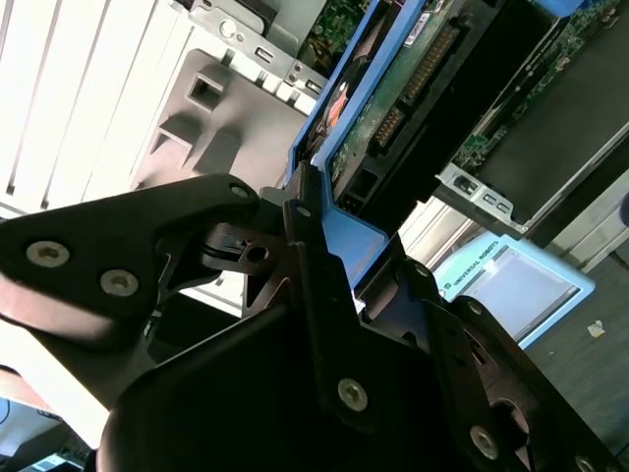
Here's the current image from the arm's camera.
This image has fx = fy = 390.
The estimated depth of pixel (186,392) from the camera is 6.1 centimeters.
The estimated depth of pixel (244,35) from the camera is 24.3 centimeters.
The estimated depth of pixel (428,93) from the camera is 12.4 centimeters.
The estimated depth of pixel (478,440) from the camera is 7.2 centimeters.
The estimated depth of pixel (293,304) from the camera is 8.8 centimeters.
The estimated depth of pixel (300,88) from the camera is 26.0 centimeters.
